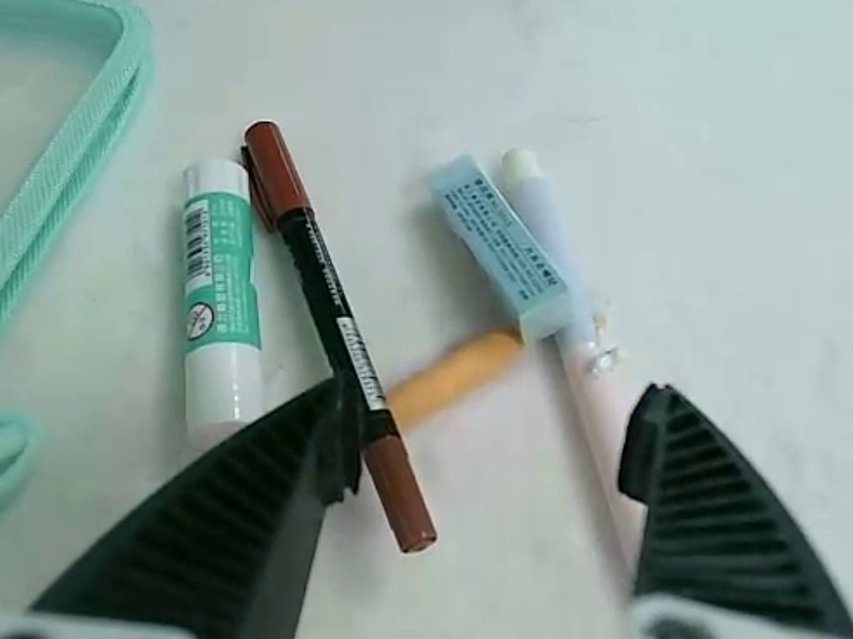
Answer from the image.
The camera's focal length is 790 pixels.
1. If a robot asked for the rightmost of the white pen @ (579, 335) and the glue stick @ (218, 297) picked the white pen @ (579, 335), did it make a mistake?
no
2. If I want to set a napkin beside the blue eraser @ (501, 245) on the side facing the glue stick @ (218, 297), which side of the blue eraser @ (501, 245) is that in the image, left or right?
left
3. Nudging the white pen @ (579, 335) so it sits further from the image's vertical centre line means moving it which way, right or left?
right
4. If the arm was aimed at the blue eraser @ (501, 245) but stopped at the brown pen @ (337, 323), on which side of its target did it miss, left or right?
left
